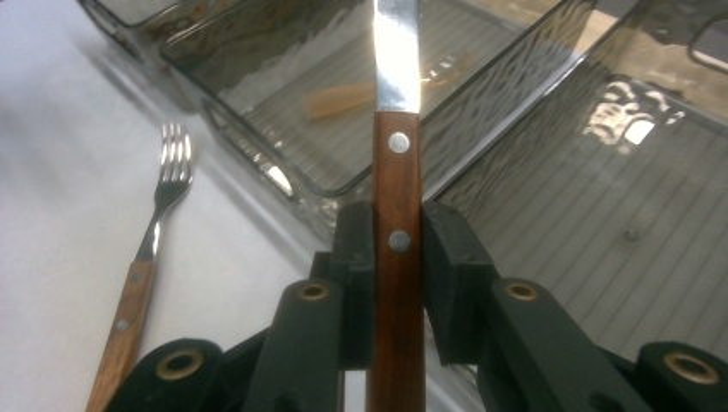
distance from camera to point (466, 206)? ~20.0 centimetres
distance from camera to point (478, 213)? ~23.3 centimetres
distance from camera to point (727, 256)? ~21.1 centimetres
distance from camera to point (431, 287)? ~8.1 centimetres
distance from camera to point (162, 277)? ~22.5 centimetres
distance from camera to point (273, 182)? ~21.9 centimetres
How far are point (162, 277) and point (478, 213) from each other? ~19.7 centimetres
